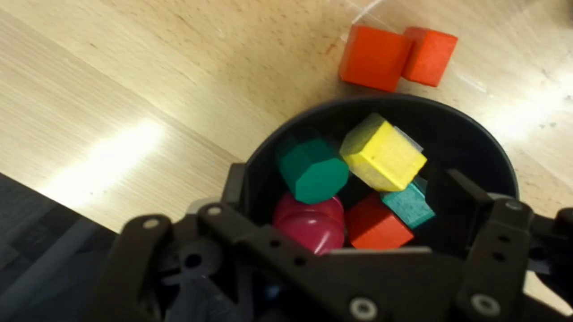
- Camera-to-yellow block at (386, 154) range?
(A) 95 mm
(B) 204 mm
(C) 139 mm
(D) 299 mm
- B
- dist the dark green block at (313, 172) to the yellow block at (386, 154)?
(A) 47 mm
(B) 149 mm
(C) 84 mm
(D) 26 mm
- A
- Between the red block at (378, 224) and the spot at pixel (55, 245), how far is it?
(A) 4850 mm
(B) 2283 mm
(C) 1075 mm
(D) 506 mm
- C
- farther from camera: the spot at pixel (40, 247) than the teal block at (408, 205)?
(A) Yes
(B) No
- A
